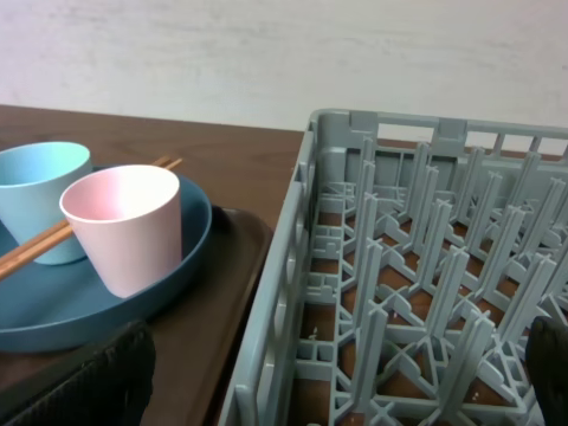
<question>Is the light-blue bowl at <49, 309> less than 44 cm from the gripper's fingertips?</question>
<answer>yep</answer>
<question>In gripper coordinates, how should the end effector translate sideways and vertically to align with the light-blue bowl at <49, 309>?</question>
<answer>left: 21.0 cm / down: 11.2 cm</answer>
